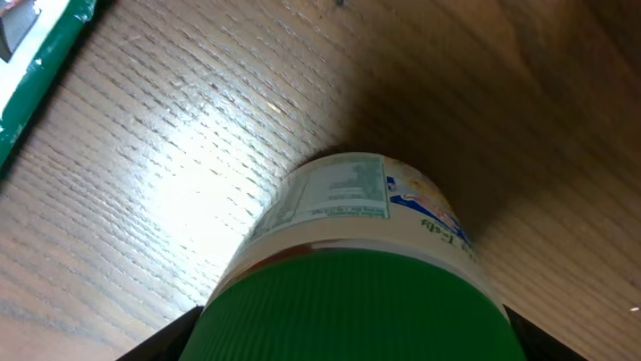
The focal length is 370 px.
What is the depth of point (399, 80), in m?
0.11
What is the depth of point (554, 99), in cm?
10.8
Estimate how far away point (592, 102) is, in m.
0.11
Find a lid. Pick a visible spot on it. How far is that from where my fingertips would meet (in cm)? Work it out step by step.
Where the fingertips would meet: pixel (340, 337), depth ≈ 9.5 cm
Lid: pixel (343, 313), depth ≈ 5.8 cm
Forward = object depth − fingertip depth = 5.8 − 9.5 = -3.7 cm
Right of the fingertips ≈ 0.0 cm
Down from the fingertips ≈ -1.7 cm
Distance = √(forward² + right² + down²) = √((-3.7)² + 0.0² + (-1.7)²) = 4.1 cm
